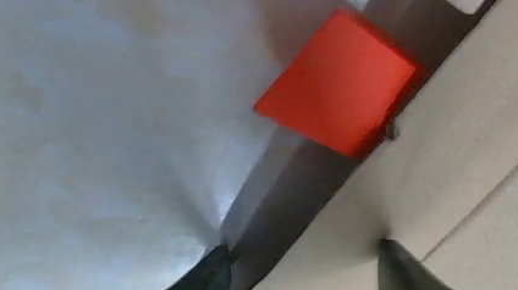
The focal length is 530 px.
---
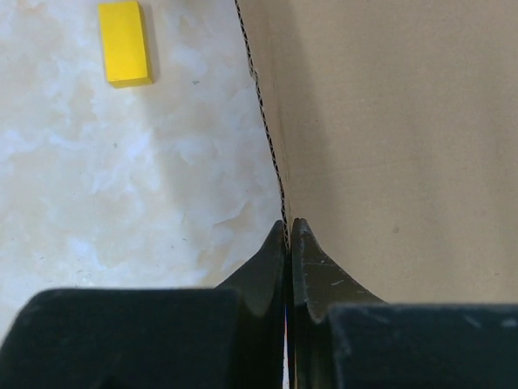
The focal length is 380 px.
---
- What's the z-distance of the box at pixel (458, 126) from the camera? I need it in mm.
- The box at pixel (458, 126) sits about 205 mm away.
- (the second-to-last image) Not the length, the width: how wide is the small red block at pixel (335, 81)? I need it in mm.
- It measures about 28 mm.
